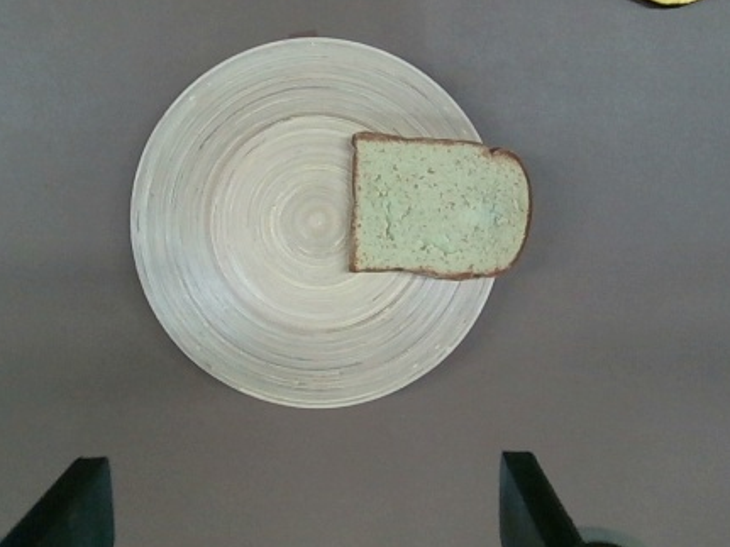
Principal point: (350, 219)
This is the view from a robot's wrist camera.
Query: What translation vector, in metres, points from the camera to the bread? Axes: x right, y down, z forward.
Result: 0.069, -0.009, 0.521
